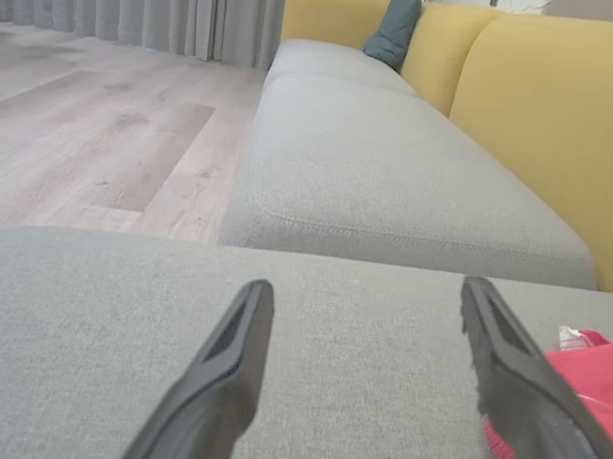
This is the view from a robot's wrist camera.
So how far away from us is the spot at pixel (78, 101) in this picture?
83 inches
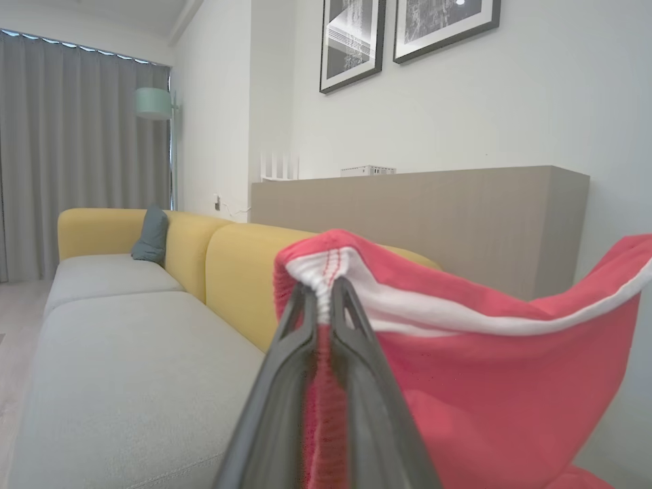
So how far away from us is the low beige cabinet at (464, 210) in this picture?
33 inches
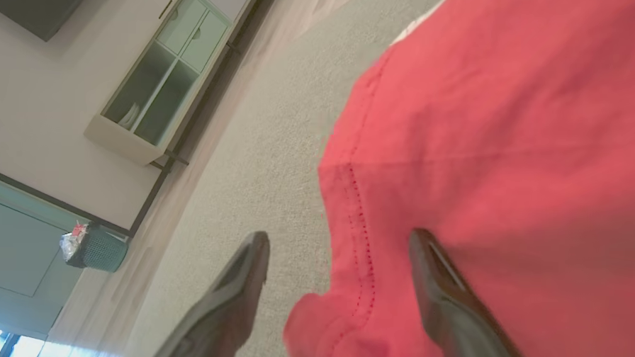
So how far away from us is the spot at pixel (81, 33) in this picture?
82 inches
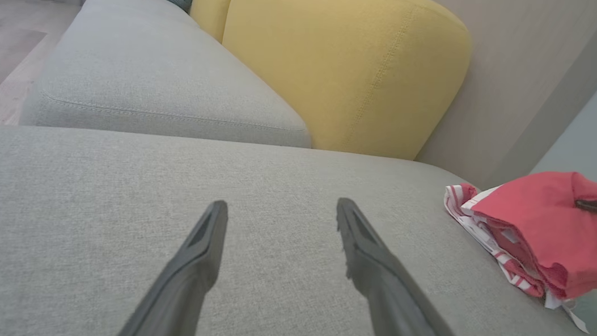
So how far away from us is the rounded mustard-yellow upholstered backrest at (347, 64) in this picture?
26 inches
